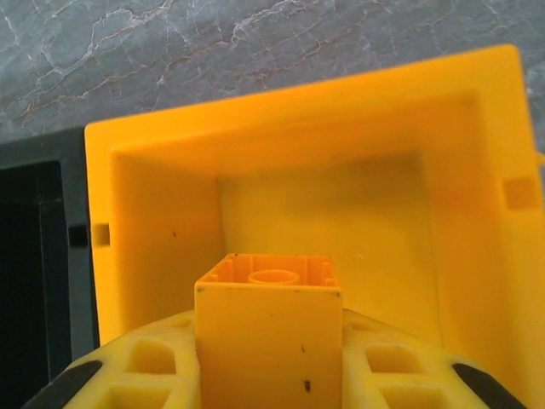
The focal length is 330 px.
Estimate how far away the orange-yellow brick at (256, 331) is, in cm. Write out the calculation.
Actual size: about 2.8 cm
Endpoints: (195, 331), (341, 331)
Size in the image = 341 - 195 = 146 px
Distance = focal length * actual size / size in the image = 330 * 2.8 / 146 = 6.3 cm
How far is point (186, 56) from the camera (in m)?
0.184
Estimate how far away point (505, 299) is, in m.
0.081
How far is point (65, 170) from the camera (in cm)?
10.6
